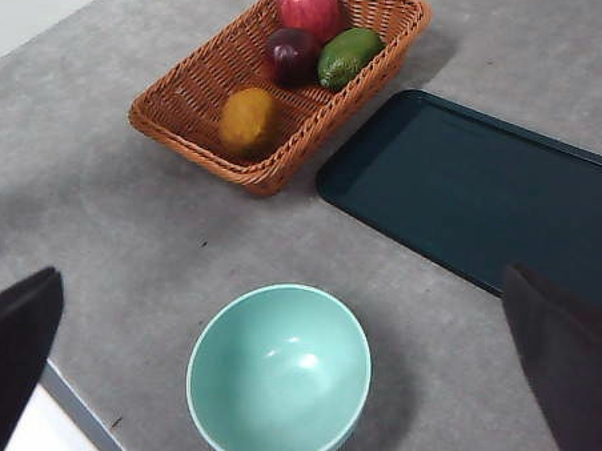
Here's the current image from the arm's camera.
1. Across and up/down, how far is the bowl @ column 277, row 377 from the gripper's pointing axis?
The gripper should go 4 millimetres to the left and 240 millimetres down.
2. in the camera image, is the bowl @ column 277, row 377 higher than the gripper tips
No.
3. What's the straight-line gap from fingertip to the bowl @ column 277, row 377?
The bowl @ column 277, row 377 is 335 millimetres away.
